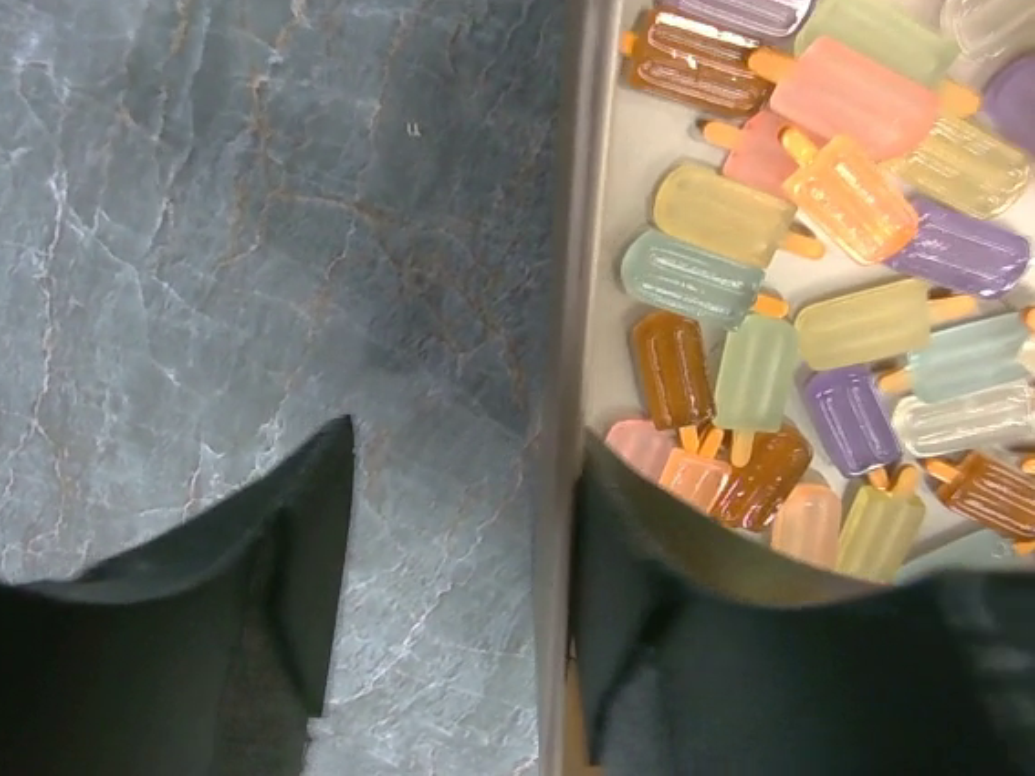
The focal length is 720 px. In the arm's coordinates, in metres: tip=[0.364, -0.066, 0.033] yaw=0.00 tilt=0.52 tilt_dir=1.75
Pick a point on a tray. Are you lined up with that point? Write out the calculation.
Tray: pixel (623, 136)
Going straight down, the gripper lands at: (464, 385)
Gap right in the picture ≈ 0.033 m
Gap up in the picture ≈ 0.057 m
Picture right, in the arm's axes = (cos(yaw), sin(yaw)) = (cos(0.00), sin(0.00)) = (1.000, 0.000)
Picture up, in the arm's axes = (-sin(yaw), cos(yaw)) = (0.000, 1.000)
Move = gap right * picture right + gap up * picture up = 0.033 * (1.000, 0.000) + 0.057 * (0.000, 1.000) = (0.033, 0.057) m
Goal = tip + move = (0.364, -0.066) + (0.033, 0.057) = (0.397, -0.009) m
Length of the move = sqrt(0.033^2 + 0.057^2) = 0.066 m
Lined up (within 0.02 m)? 0.066 >= 0.02, so no
